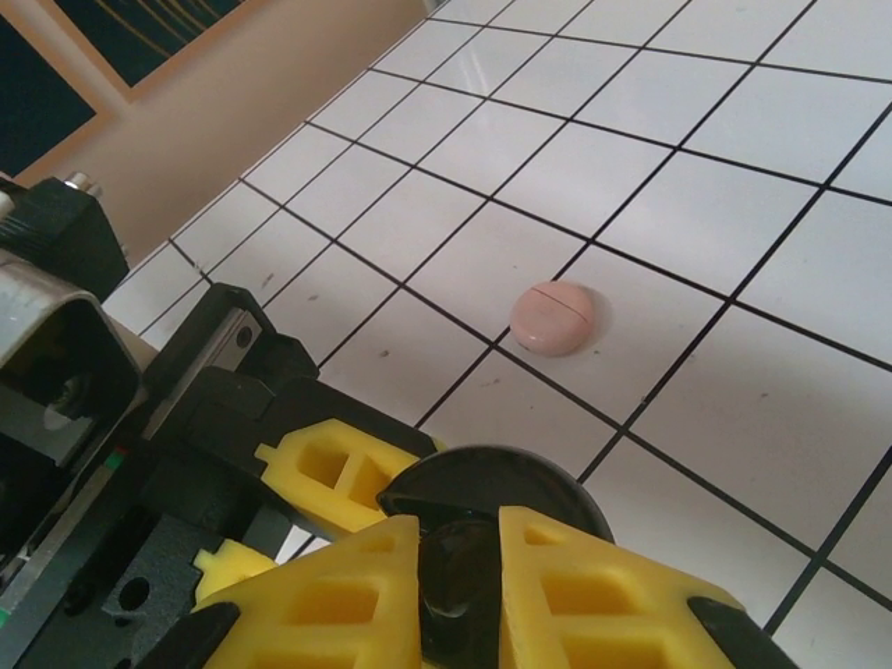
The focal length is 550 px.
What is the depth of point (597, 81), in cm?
47.2
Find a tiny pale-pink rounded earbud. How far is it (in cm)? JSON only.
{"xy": [554, 318], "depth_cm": 32.6}
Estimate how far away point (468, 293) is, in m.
0.389
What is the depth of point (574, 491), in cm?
9.7
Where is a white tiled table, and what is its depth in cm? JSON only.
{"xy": [781, 404], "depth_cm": 27.1}
